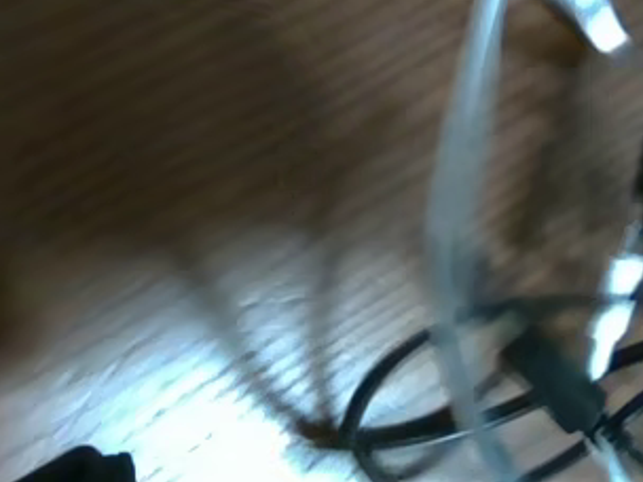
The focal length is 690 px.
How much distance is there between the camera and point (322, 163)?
0.136 meters

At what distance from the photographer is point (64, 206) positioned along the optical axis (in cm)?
12.3

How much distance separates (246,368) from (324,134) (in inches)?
1.91

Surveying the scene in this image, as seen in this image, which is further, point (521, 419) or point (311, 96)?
point (521, 419)

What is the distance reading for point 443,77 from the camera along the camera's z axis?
0.142 meters

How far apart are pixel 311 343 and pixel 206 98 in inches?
2.05

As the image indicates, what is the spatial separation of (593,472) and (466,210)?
0.083 meters

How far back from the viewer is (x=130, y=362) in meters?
0.130

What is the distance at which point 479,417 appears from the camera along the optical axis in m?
0.158

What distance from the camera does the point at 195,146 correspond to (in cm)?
12.8

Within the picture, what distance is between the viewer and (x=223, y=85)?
12.8cm

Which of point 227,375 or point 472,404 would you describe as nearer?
point 227,375

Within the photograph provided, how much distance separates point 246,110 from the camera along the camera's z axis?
0.130 m

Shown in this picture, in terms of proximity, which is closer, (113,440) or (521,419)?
(113,440)

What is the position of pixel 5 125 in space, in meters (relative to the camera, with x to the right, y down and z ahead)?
(-0.050, -0.019, 0.118)

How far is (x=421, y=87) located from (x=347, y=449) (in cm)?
7.8

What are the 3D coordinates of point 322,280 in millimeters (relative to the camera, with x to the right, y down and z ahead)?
(1, 8, 140)

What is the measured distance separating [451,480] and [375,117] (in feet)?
0.283

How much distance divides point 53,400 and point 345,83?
0.079 metres

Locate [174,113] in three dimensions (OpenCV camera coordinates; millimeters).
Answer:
(-25, -23, 126)

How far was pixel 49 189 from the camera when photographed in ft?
0.399
